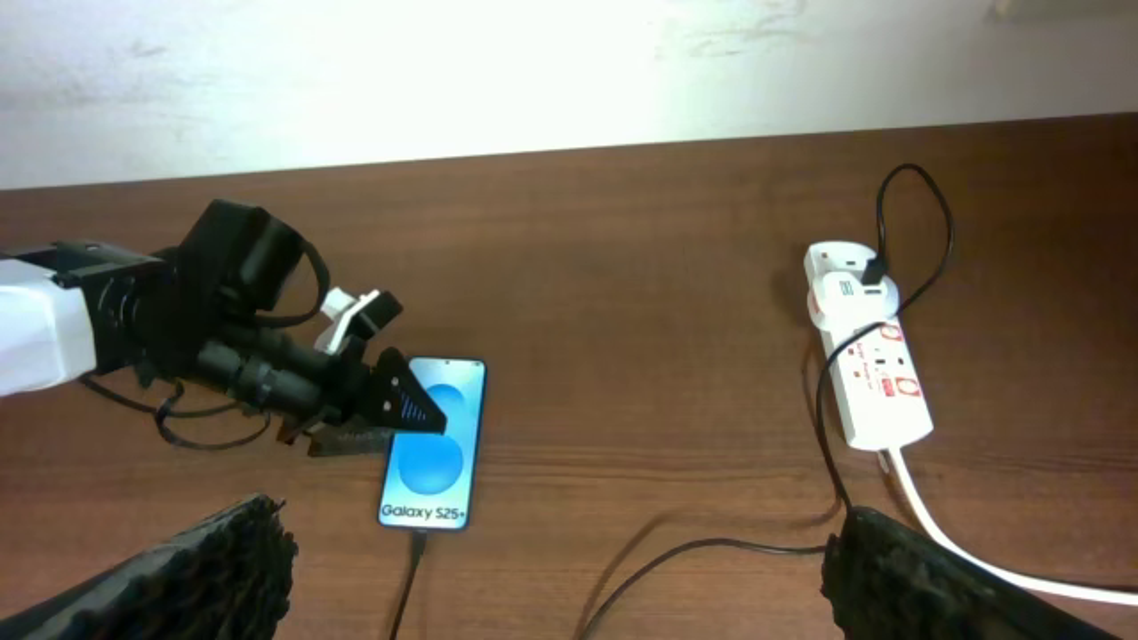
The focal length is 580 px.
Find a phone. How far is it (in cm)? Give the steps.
Position in the image: (429, 482)
Endpoints: (422, 528), (443, 360)
Size in pixels = sqrt((443 - 422)**2 + (528 - 360)**2) = 169 px
True size ~ 15.5 cm
Distance = focal length * true size / size in pixels = 580 * 15.5 / 169 = 53.2 cm
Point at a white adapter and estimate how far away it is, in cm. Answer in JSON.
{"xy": [886, 420], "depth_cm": 47.1}
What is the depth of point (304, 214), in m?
0.70
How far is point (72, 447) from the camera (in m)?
0.56
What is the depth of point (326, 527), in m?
0.49
